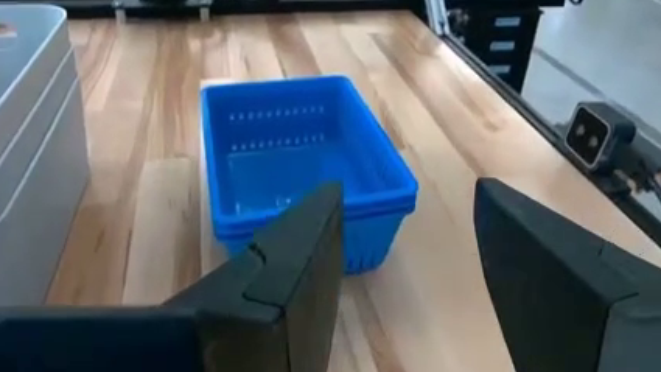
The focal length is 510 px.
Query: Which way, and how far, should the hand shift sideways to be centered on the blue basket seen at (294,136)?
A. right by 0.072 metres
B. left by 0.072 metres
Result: B
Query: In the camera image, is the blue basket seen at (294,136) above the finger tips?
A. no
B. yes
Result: B
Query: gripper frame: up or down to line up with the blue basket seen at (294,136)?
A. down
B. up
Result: A
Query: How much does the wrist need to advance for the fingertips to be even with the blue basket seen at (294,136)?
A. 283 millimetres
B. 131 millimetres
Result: A
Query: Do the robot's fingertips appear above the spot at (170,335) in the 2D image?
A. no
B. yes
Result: B
